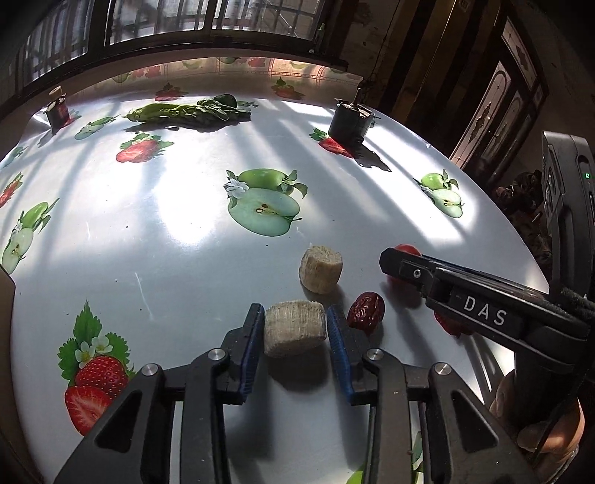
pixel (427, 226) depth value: 9.0 in
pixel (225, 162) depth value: 8.4 in
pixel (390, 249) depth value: 5.8 in
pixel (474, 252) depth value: 8.8 in
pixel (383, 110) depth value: 43.4 in
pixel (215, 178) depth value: 7.6 in
